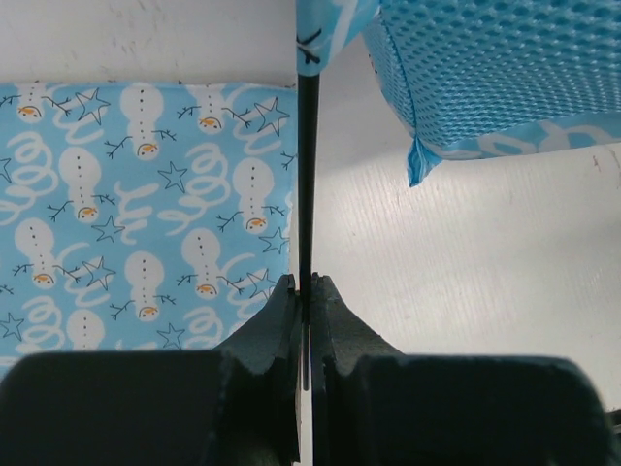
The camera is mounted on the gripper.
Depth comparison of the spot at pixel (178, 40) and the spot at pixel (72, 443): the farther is the spot at pixel (178, 40).
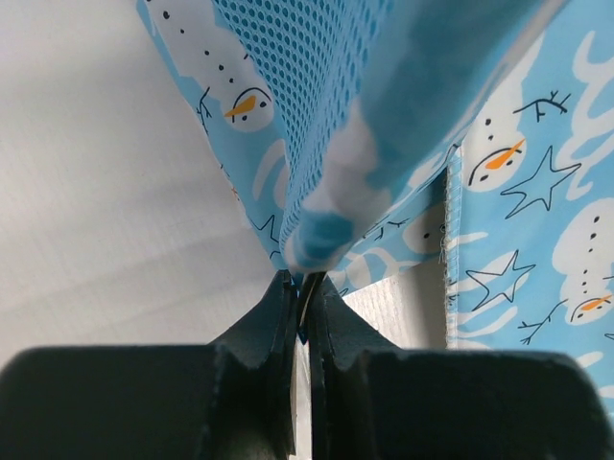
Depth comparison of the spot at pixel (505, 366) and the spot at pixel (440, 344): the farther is the spot at pixel (440, 344).
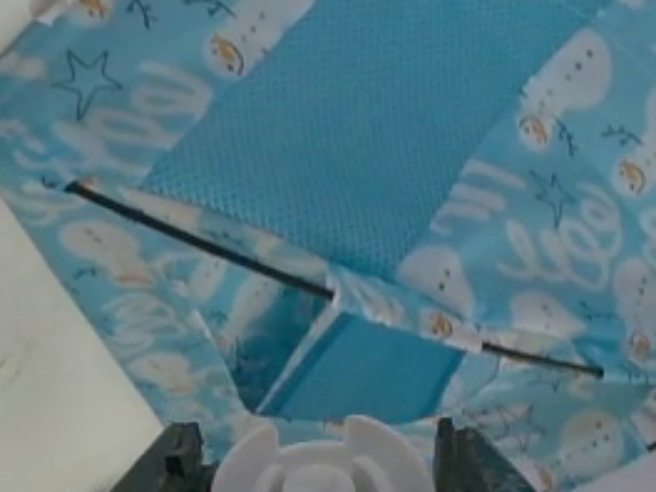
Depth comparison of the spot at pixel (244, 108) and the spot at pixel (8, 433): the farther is the spot at pixel (8, 433).
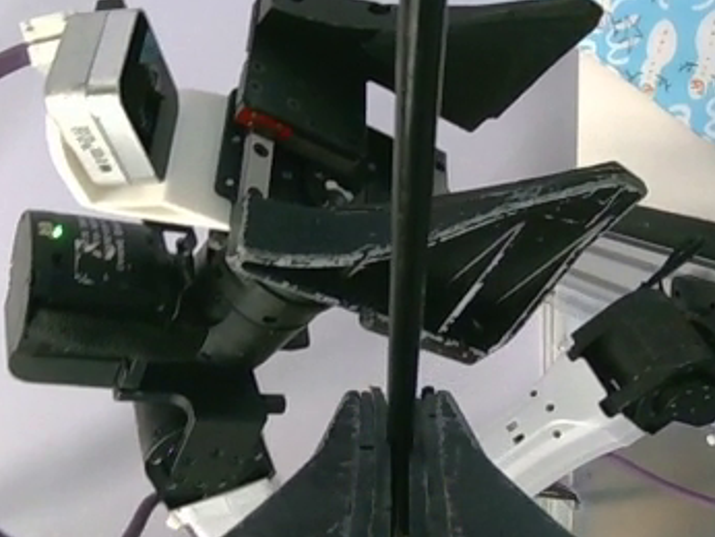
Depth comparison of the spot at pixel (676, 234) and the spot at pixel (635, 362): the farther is the spot at pixel (676, 234).
